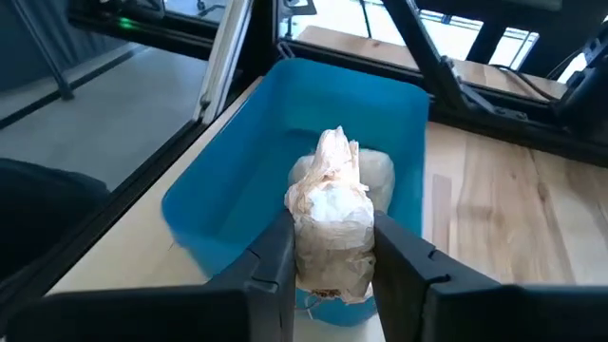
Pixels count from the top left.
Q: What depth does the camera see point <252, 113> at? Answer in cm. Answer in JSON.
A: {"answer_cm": 22.5}
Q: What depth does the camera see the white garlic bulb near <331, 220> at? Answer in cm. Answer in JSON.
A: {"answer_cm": 9.1}
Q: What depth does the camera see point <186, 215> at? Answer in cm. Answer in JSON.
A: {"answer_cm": 17.2}
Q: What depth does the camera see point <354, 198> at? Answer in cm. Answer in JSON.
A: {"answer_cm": 9.8}
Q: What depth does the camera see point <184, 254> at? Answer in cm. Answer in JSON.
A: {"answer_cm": 20.1}
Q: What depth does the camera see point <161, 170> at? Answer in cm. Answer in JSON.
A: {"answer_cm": 24.8}
